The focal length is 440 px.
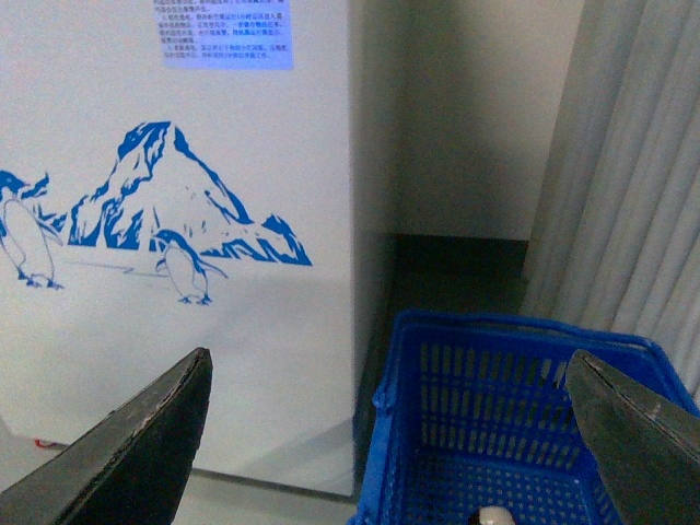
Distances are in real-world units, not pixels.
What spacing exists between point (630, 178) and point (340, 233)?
14.89 inches

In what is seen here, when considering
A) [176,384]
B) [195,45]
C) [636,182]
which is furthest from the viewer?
[636,182]

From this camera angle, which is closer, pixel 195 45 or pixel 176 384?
pixel 176 384

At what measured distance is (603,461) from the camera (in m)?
0.09

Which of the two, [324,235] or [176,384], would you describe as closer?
[176,384]

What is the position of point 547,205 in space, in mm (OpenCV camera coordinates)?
(410, -131, 903)

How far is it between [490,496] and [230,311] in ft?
1.51

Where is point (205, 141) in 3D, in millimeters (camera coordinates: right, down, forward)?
(-115, -100, 343)

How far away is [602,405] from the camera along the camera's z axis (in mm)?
87

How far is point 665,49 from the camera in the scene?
452 mm

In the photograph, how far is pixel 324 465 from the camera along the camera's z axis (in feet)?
1.89

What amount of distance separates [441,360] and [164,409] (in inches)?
20.96

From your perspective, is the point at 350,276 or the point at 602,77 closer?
the point at 350,276

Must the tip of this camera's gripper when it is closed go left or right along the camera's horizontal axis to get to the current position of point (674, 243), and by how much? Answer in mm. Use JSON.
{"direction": "right", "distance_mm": 333}

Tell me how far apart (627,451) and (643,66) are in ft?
1.85

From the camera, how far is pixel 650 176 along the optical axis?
478 mm

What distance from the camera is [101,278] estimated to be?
43.4 centimetres

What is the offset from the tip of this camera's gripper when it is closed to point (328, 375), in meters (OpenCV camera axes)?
(-0.031, 0.092, 0.363)

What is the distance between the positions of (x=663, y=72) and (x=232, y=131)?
0.45 m

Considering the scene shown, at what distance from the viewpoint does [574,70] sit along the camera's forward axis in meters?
0.74

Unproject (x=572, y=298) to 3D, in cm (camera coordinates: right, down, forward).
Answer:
(34.5, 4.7, 67.3)

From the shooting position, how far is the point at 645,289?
0.51m

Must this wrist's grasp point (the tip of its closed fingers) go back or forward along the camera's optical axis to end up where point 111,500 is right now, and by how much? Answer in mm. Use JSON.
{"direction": "back", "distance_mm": 35}

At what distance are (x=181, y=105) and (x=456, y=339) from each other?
410mm

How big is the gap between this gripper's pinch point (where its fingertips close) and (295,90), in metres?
0.27

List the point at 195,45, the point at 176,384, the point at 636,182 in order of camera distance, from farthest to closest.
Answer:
the point at 636,182
the point at 195,45
the point at 176,384

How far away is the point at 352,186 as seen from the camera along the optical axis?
1.140 ft
